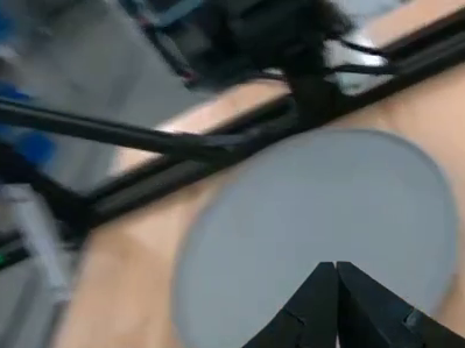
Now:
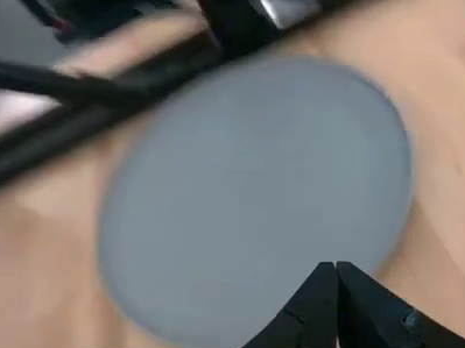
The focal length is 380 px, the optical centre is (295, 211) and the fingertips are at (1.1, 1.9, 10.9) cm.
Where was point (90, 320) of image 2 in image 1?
[159, 340]
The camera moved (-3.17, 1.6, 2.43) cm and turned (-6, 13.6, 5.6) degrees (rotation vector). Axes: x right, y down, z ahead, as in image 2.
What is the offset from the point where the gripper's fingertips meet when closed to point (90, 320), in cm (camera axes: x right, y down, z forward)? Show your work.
Same point in image 1: (159, 340)
Lens distortion: small, but there's too little parallax to triangulate reliably
Depth by eye ≈ 29.3 cm
Right of the camera ≈ -16.0 cm
Down from the camera ≈ 8.5 cm
From the fingertips = (right, down, depth) - fingertips = (-16.0, 8.5, 29.3) - (1.1, 1.9, 10.9) = (-17.1, 6.6, 18.4) cm
Would closing now pinch that exact spot? no
